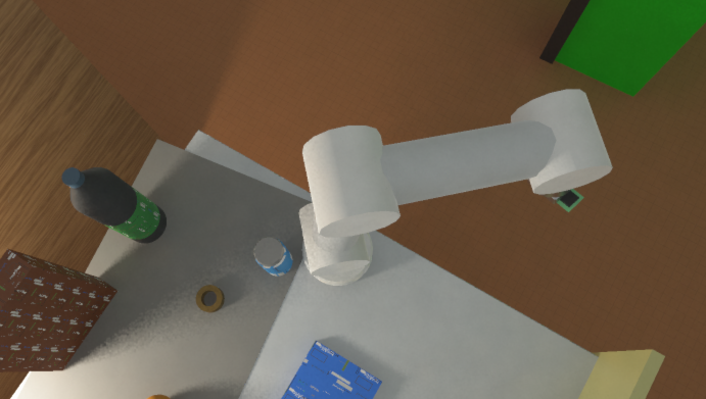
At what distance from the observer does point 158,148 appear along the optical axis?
1222 mm

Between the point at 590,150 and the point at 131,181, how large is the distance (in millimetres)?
1352

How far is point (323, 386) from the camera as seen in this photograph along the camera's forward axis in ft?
3.463

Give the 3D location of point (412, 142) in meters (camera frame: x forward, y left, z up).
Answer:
(0.753, -0.079, 0.076)

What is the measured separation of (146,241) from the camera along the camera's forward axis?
1146mm

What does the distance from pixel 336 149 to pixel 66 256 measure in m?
1.209

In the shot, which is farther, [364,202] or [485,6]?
[485,6]

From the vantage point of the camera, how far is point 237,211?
117.4cm

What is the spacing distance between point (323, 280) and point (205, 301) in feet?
0.816

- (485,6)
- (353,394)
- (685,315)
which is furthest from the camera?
(485,6)

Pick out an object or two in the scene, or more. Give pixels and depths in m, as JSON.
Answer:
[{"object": "jar", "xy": [273, 256], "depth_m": 1.024}, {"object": "bottle", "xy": [114, 203], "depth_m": 0.947}]

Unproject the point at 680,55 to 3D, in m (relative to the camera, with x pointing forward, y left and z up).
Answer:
(2.015, -1.136, 0.499)

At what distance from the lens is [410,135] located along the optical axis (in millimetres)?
1968

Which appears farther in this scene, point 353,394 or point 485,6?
point 485,6

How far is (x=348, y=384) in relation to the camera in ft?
3.462

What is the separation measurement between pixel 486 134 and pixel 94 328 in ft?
2.838

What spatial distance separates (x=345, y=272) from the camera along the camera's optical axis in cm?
109.4

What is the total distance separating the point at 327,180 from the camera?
2.287 ft
